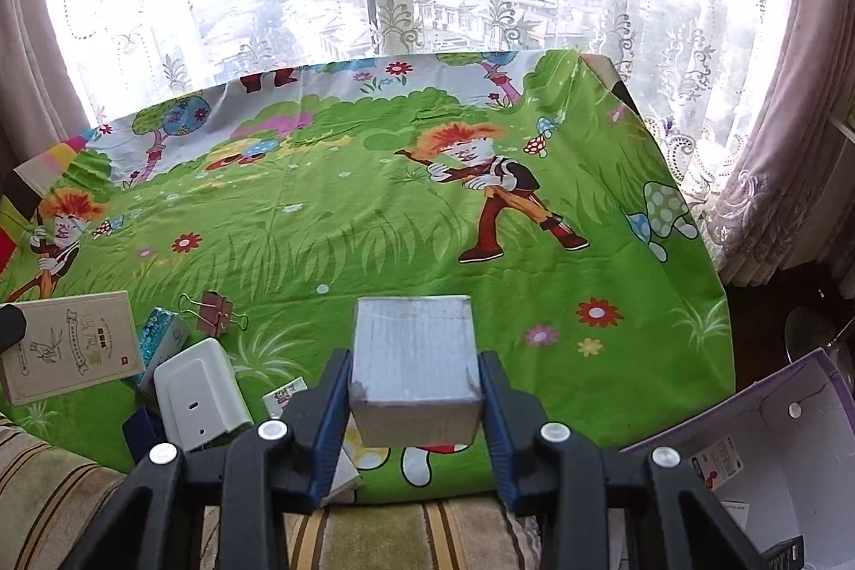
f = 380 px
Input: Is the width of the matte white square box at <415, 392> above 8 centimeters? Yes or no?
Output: No
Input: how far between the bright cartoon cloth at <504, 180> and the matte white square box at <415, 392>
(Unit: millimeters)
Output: 328 millimeters
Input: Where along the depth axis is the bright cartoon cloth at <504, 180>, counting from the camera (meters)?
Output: 0.39 meters
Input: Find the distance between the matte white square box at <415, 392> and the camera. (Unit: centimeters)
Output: 10 centimeters
